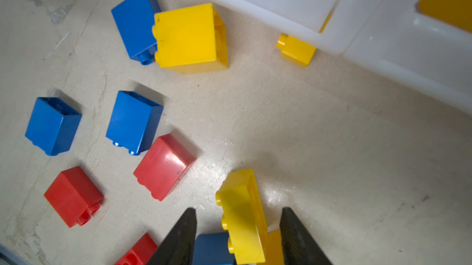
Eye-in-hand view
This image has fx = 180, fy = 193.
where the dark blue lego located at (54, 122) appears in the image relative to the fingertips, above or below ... above
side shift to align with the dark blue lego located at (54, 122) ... left by 158 millimeters
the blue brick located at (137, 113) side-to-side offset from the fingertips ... left by 76 millimeters
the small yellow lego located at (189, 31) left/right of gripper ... left
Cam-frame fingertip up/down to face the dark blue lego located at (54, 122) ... up
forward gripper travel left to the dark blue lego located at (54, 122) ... 77 millimeters
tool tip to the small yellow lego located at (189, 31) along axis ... 60 millimeters
